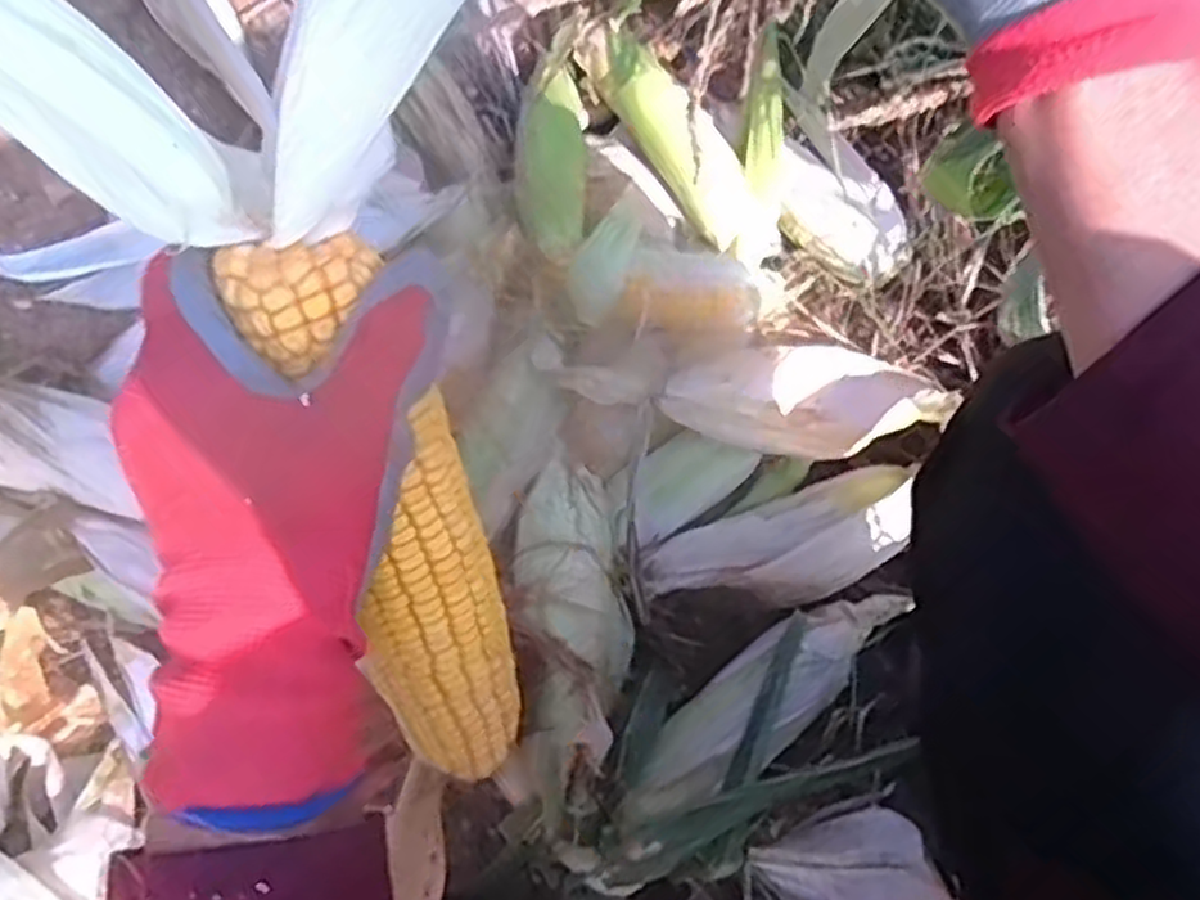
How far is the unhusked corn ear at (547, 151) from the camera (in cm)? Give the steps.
Edges: (551, 67), (551, 258)
Actual size ≈ 15.6 cm
Size in pixels = 258 - 67 = 191 px
Focal length ≈ 940 px
Distance from the camera = focal length · actual size / size in pixels = 940 · 15.6 / 191 = 76.8 cm
